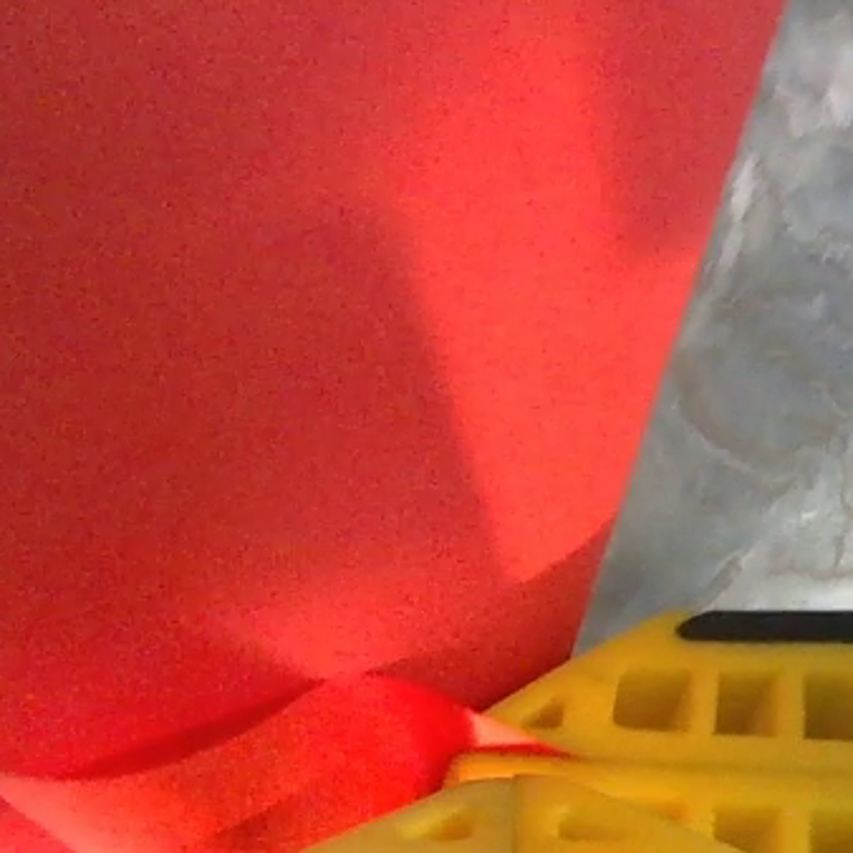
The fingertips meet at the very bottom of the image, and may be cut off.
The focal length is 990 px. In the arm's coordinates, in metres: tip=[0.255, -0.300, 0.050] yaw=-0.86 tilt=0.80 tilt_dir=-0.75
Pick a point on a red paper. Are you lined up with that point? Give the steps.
Red paper: at (253, 218)
Going straight down, the gripper lands at: (295, 687)
Error right in the picture ≈ -0.001 m
Error up in the picture ≈ 0.054 m
Picture right, in the arm's axes = (cos(yaw), sin(yaw)) = (cos(-0.86), sin(-0.86)) = (0.652, -0.758)
Picture up, in the arm's axes = (-sin(yaw), cos(yaw)) = (0.758, 0.652)
Move = error right × picture right + error up × picture up = -0.001 × (0.652, -0.758) + 0.054 × (0.758, 0.652) = (0.040, 0.036) m
Goal = tip + move = (0.255, -0.300) + (0.040, 0.036) = (0.295, -0.264) m
Length of the move = √(0.040² + 0.036²) = 0.054 m
Lined up (within 0.02 m)? 0.054 ≥ 0.02, so no
